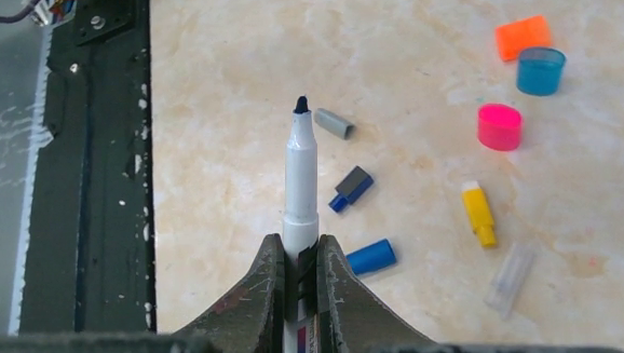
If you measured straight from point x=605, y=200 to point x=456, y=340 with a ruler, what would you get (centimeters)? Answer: 11.8 cm
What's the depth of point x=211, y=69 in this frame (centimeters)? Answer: Estimated at 41.2 cm.
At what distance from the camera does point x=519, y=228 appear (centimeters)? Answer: The depth is 27.5 cm.
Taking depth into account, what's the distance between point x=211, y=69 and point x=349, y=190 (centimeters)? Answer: Roughly 18.5 cm.
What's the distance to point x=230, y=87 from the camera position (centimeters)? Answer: About 39.6 cm.
